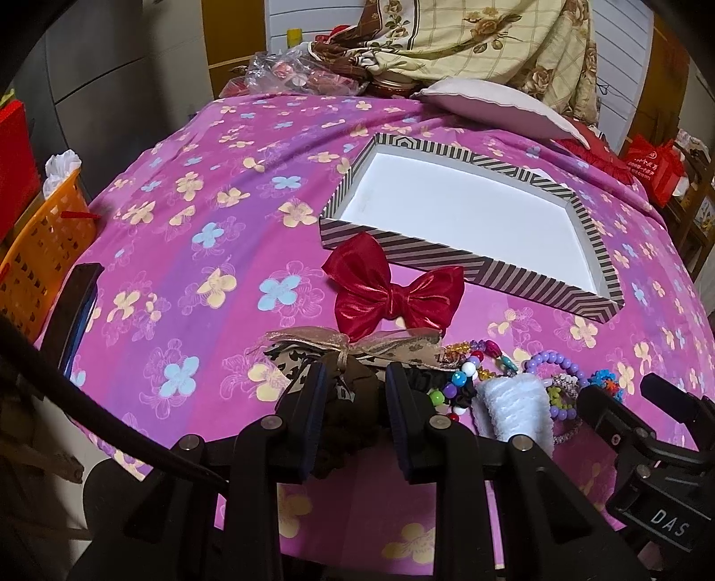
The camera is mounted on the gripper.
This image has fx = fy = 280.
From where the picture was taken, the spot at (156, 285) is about 23 cm away.
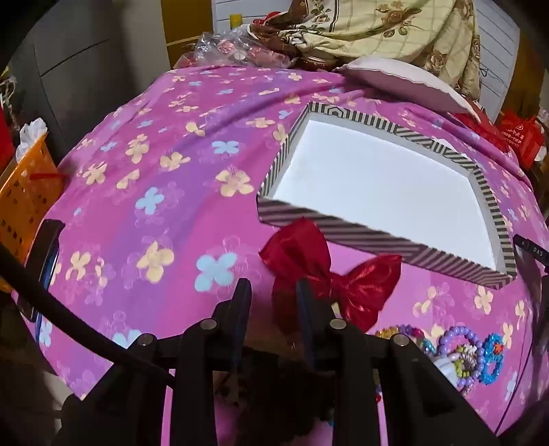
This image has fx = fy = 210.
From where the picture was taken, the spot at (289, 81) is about 44 cm away.
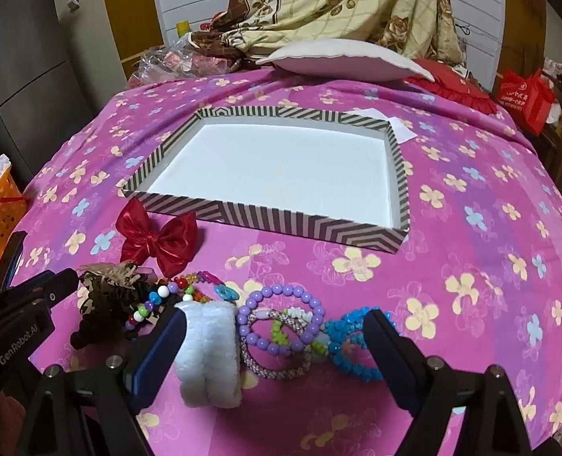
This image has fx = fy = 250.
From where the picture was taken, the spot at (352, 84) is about 49 cm away.
